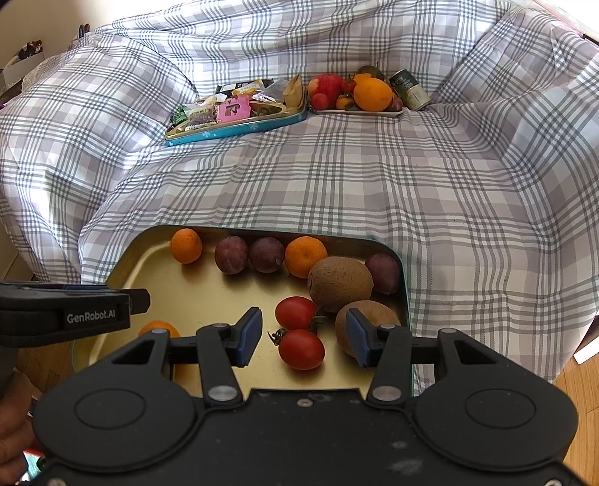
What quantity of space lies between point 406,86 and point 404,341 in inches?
23.29

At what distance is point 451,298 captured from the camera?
25.6 centimetres

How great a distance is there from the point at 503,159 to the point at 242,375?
1.474ft

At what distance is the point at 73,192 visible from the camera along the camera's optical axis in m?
0.387

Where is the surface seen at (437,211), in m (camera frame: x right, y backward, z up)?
(0.155, -0.304, 0.042)

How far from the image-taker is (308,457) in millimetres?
37

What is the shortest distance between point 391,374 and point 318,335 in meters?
0.193

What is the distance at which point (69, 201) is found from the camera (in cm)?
38.2

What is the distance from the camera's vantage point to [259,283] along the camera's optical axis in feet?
0.952

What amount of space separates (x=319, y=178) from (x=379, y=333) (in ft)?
0.972

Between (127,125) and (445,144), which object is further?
(127,125)

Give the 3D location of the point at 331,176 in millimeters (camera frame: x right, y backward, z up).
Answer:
(33, -369, 95)

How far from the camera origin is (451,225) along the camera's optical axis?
287 mm

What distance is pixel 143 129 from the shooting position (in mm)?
500

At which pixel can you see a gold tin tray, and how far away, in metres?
(210, 295), 0.283 metres

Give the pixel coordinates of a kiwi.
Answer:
(369, 322)

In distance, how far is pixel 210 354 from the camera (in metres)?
0.077

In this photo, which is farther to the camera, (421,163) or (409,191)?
(421,163)

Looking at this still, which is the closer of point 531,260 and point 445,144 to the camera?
point 531,260
